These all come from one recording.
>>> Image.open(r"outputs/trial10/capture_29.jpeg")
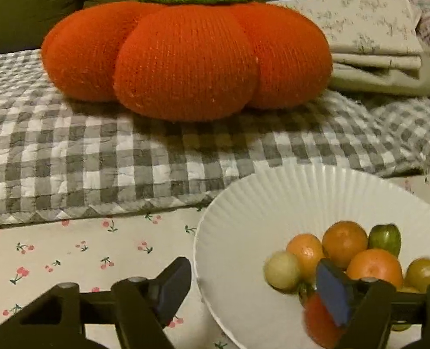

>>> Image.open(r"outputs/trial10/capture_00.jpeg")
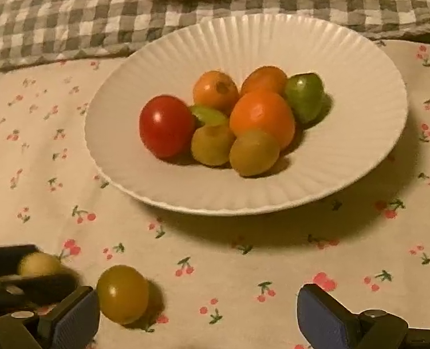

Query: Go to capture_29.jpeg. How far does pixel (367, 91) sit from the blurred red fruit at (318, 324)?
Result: 18.3 inches
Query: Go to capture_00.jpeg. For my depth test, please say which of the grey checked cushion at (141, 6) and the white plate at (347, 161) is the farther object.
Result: the grey checked cushion
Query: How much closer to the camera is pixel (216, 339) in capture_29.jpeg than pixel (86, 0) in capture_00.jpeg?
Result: 9.1 inches
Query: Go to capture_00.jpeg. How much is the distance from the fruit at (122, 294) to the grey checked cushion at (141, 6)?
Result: 11.7 inches
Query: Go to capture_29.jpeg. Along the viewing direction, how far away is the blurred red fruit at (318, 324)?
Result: 6.1 inches
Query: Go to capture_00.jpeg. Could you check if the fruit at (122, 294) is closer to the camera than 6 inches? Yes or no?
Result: no
